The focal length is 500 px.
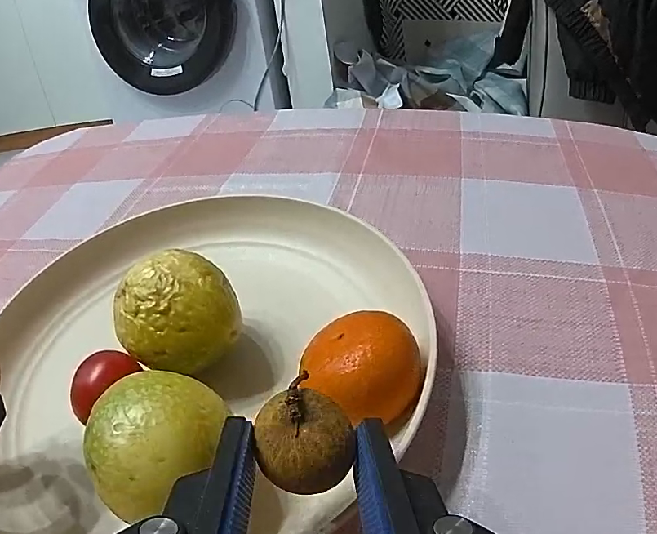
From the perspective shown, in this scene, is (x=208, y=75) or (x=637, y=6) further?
(x=208, y=75)

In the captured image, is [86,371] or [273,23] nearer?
[86,371]

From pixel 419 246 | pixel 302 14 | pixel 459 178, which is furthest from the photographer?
pixel 302 14

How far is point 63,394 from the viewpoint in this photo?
190 millimetres

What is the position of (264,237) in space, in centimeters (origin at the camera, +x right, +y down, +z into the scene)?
(-3.1, -1.5, 24.2)

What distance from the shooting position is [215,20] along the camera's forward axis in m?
1.21

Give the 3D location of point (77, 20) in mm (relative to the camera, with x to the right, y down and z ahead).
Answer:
(-898, -933, 1513)

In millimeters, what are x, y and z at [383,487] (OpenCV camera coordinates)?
(11, 42, 89)

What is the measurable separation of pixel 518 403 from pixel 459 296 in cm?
6.0

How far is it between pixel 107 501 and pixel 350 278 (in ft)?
0.43

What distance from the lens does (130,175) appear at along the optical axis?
0.37m

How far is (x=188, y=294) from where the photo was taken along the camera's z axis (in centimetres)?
16.5

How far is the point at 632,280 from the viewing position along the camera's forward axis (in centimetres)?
20.6

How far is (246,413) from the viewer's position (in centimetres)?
17.2

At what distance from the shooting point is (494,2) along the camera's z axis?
4.882ft

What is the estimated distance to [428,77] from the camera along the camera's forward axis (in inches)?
56.46

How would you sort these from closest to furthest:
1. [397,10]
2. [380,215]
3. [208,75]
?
[380,215] → [208,75] → [397,10]

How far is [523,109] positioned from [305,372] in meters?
1.44

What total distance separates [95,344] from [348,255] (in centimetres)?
12.2

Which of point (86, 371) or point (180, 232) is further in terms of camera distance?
point (180, 232)

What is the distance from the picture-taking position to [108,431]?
0.385 ft

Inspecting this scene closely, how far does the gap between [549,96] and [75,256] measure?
916mm

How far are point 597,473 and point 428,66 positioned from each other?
1646 mm
